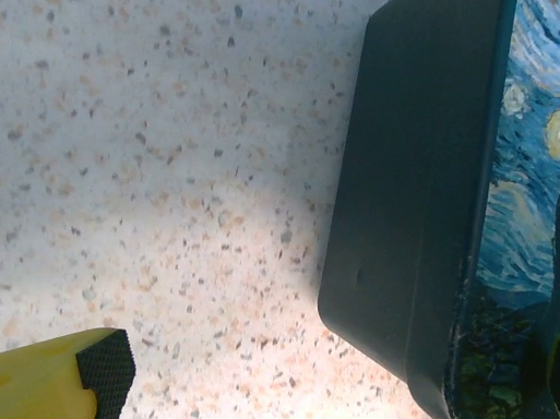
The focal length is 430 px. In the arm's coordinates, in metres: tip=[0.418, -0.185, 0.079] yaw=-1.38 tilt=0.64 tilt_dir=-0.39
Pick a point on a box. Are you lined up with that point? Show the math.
Box: at (417, 208)
Going straight down, the gripper lands at: (267, 298)
Gap right in the image ≈ 0.025 m
Gap up in the image ≈ 0.032 m
Image right, in the arm's axes = (cos(yaw), sin(yaw)) = (cos(-1.38), sin(-1.38)) = (0.190, -0.982)
Image up, in the arm's axes = (-sin(yaw), cos(yaw)) = (0.982, 0.190)
Move = gap right * image right + gap up * image up = 0.025 * (0.190, -0.982) + 0.032 * (0.982, 0.190) = (0.036, -0.018) m
Target = tip + move = (0.418, -0.185) + (0.036, -0.018) = (0.454, -0.203) m
Distance to move = sqrt(0.036^2 + (-0.018)^2) = 0.040 m
Lined up (within 0.02 m)? 0.040 >= 0.02, so no
